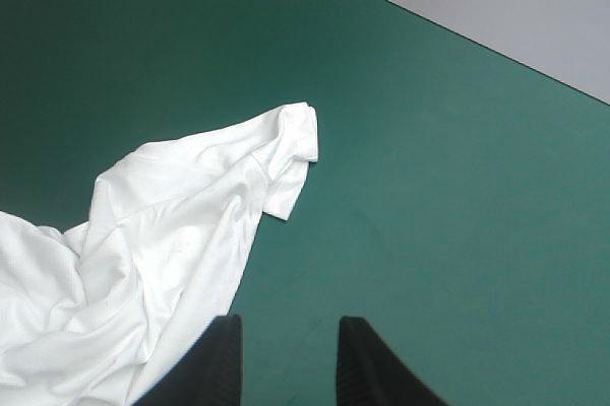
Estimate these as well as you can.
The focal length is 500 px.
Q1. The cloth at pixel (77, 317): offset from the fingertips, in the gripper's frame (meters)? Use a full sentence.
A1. Using the gripper's own axes, the move from the fingertips to the cloth at pixel (77, 317) is 0.155 meters left, 0.128 meters down and 0.223 meters forward.

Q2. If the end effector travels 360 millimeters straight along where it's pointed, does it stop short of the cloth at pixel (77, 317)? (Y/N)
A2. N

